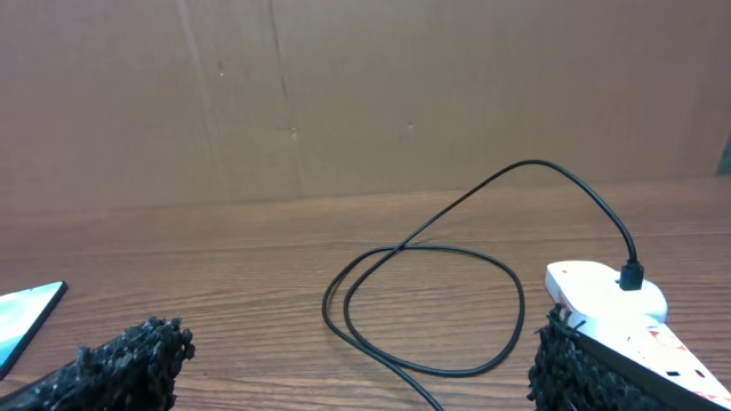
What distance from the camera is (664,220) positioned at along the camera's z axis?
47.2cm

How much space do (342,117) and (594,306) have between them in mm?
440

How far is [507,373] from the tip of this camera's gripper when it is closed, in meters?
0.254

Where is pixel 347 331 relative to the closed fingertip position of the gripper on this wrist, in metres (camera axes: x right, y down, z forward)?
(-0.014, 0.089, 0.265)

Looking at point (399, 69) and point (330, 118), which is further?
point (330, 118)

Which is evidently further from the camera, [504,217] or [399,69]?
[399,69]

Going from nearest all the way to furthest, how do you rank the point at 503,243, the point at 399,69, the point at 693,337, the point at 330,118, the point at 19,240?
1. the point at 693,337
2. the point at 503,243
3. the point at 399,69
4. the point at 330,118
5. the point at 19,240

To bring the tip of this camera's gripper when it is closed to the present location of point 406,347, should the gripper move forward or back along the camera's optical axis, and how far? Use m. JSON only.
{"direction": "forward", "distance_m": 0.238}

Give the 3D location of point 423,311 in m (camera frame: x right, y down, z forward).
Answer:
(0.061, 0.108, 0.374)

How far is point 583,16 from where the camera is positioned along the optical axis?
0.504m

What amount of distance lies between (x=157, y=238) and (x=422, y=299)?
44.4 cm

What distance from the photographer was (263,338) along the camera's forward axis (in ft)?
1.192

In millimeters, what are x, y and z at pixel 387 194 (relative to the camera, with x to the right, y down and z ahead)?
(44, -16, 637)

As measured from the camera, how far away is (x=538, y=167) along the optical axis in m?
0.598

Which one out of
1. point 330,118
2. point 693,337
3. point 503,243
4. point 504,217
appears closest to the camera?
point 693,337

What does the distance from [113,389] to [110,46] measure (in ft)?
2.295

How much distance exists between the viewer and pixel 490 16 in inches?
20.33

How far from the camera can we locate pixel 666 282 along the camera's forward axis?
371mm

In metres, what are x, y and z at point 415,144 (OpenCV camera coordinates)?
(0.086, -0.097, 0.606)

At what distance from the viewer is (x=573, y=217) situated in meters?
0.502

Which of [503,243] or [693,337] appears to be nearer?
[693,337]

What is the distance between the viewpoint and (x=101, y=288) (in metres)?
0.474

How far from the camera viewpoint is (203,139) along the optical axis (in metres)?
0.641

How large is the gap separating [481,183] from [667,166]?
28.5 cm

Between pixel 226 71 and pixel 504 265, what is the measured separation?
501 mm

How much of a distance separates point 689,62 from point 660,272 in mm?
332

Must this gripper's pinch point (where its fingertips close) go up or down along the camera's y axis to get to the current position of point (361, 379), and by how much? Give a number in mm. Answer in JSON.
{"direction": "down", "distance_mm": 111}
